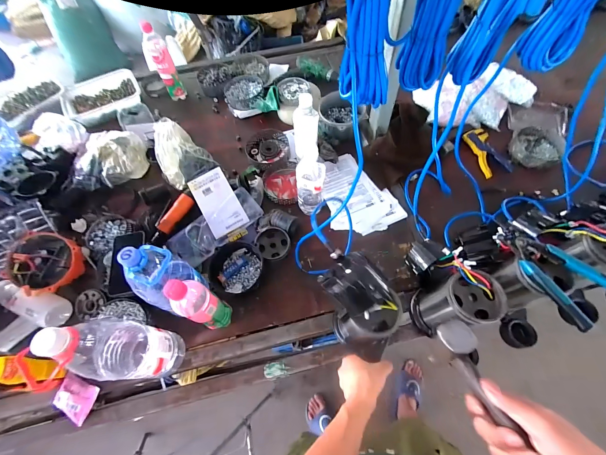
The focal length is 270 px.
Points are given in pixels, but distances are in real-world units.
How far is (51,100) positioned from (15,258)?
29.21 inches

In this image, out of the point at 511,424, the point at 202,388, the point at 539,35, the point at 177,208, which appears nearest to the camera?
the point at 511,424

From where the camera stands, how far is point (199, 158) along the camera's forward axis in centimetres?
76.8

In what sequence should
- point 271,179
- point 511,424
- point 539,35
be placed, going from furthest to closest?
point 271,179, point 539,35, point 511,424

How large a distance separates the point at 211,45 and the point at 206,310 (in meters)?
2.573

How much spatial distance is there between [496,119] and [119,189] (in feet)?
3.899

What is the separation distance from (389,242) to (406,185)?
190mm

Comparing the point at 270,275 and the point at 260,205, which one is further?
the point at 260,205

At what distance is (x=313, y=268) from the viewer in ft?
2.240

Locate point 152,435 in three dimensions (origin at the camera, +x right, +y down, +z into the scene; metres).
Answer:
(-0.665, 0.917, 1.181)

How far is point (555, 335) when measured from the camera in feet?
4.168

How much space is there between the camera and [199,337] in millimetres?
608

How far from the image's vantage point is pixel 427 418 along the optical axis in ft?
3.798

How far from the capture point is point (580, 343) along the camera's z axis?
4.085ft

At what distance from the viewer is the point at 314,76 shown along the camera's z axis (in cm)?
98.7

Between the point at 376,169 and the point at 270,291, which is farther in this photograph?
the point at 376,169

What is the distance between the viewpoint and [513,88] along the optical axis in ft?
2.915

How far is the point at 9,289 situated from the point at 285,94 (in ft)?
2.934

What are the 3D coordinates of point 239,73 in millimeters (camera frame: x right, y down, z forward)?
(-241, -585, 1017)

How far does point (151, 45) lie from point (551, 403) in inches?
82.21

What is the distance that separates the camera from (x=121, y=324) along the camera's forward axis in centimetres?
43.9

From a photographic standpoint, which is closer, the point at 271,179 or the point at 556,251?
the point at 556,251

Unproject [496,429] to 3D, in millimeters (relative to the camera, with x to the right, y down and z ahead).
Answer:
(217, 225, 299)
